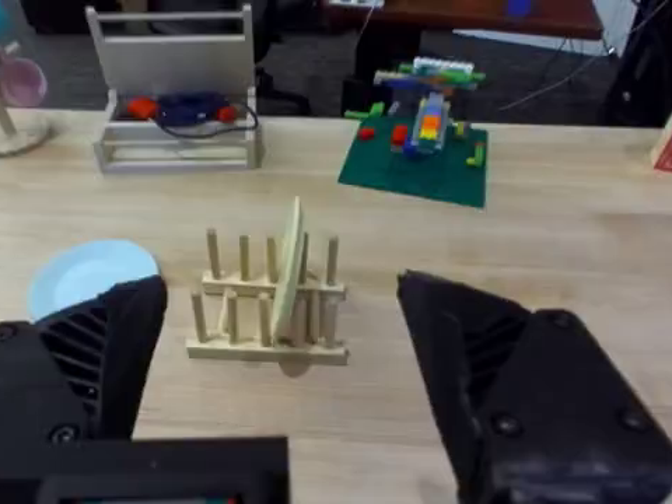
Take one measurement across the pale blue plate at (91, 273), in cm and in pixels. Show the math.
True size ≈ 10.9 cm
Opposite edges: (28, 293), (144, 249)
Apparent size = √((144 − 28)² + (293 − 249)²) = 124 px
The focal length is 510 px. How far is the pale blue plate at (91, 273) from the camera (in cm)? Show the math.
Distance from the camera = focal length × true size / apparent size = 510 × 10.9 / 124 = 44.8 cm
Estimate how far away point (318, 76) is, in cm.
277.9
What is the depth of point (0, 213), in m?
0.553
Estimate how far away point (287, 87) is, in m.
2.679
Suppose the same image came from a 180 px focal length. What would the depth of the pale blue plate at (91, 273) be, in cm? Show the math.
Distance from the camera = focal length × true size / apparent size = 180 × 10.9 / 124 = 15.8 cm
